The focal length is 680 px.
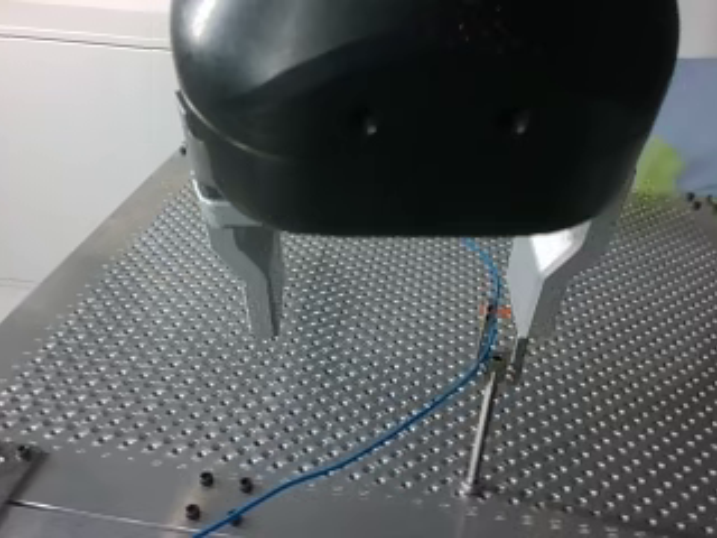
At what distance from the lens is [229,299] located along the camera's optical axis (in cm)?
71.5

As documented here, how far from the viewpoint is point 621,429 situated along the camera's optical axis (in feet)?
1.908

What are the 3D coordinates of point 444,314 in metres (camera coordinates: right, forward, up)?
(0.091, 0.716, -0.048)

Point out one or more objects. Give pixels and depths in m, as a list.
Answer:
- post [480,433]: 0.488 m

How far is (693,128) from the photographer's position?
3.933 ft

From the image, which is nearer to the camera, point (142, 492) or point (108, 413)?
point (142, 492)

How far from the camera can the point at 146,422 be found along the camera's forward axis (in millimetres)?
552

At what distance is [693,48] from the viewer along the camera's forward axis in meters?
1.460

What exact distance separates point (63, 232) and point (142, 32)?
0.592m

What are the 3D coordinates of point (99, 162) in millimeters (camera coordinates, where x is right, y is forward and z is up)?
(-637, 1679, 262)

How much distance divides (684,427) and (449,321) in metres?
0.234

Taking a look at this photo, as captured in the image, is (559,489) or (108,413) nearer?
(559,489)

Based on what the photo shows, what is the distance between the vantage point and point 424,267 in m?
0.801

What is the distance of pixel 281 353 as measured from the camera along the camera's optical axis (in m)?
0.643

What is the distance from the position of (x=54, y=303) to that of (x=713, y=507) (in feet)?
2.030

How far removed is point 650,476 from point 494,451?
122mm

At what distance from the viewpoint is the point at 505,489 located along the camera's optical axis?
0.515 meters
